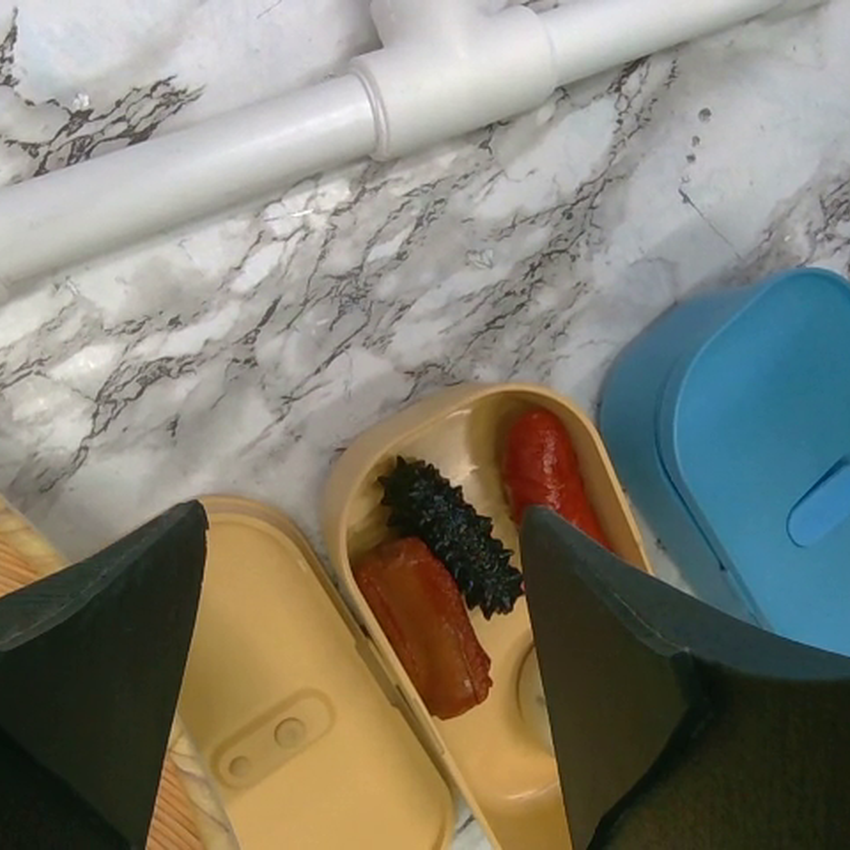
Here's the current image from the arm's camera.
1. Swiping on a touchscreen showing this image from the inner lid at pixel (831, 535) straight over to the tan insert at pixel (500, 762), would the swipe go left or right?
left
2. In the camera's view, should the gripper head right or left to get from the inner lid to the tan insert?
left
